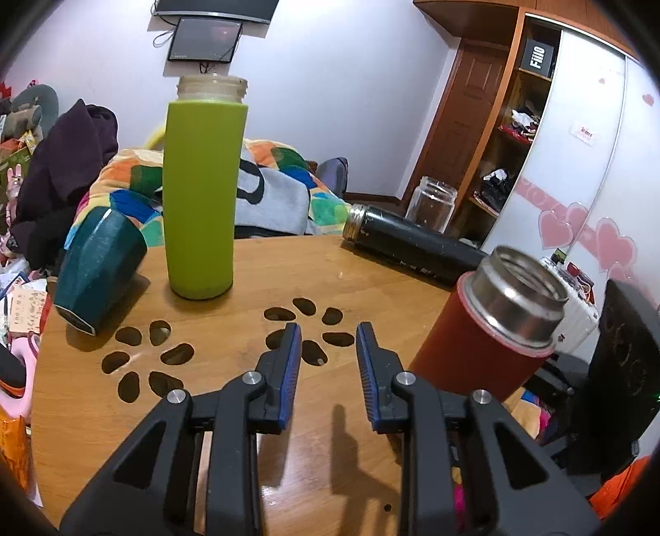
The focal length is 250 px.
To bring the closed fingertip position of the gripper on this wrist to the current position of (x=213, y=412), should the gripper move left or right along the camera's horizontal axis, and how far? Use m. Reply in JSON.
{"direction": "left", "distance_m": 0.037}

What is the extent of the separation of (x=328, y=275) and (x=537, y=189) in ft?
4.51

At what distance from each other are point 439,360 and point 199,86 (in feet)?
0.68

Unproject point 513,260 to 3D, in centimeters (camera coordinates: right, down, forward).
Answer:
(7.9, -0.3, 8.9)

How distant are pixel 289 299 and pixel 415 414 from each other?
0.19 m

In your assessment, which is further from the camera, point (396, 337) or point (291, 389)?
point (396, 337)

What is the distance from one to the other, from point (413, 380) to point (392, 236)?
26.3 cm

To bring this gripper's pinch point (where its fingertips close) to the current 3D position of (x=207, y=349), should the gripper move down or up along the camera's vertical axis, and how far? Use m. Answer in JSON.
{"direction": "down", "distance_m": 0.027}

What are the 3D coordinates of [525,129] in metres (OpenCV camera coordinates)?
(1.163, -0.817, 1.005)

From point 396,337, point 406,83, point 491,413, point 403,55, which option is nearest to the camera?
point 491,413

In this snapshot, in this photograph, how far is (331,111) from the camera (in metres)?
1.65

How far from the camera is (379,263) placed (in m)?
0.34

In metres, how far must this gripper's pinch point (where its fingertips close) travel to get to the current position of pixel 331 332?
0.09

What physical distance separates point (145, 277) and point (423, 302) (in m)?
0.31

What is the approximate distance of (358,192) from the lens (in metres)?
2.32

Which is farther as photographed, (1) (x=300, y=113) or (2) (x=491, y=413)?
(1) (x=300, y=113)

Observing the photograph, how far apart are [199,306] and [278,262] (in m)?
0.11

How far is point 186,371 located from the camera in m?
0.14

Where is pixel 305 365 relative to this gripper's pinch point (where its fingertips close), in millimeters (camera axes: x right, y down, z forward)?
(-18, 39, 47)

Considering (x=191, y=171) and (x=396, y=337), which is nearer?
(x=191, y=171)

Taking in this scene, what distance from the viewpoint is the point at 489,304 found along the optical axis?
0.08 meters

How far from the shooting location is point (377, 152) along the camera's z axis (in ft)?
6.92

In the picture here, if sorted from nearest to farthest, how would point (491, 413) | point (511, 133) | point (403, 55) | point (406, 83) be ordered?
point (491, 413), point (511, 133), point (403, 55), point (406, 83)

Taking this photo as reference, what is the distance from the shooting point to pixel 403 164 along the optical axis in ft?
7.76

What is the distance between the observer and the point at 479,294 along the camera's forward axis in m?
0.09

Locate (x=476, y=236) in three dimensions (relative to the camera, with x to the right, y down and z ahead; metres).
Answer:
(1.103, -0.226, 1.691)

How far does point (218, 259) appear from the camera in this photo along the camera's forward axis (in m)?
0.20
